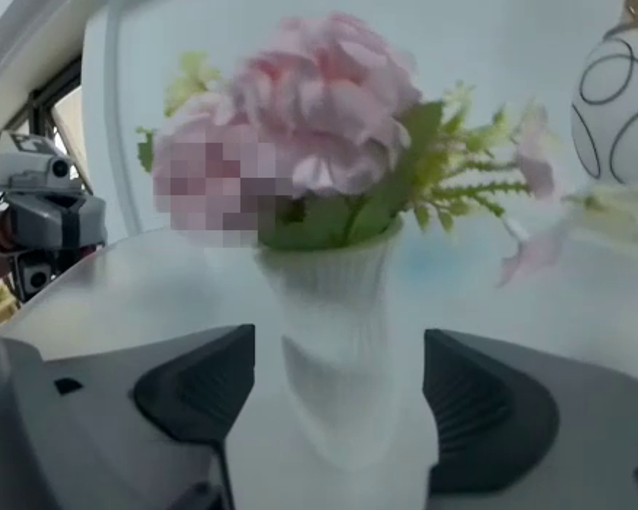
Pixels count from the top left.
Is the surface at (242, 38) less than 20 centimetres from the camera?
nope
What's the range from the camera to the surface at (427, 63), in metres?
0.363 metres
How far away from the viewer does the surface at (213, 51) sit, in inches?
14.5 inches
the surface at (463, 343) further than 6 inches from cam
nope
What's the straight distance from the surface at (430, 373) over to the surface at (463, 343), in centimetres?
2.6 centimetres
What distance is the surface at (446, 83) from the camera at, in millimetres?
377 millimetres
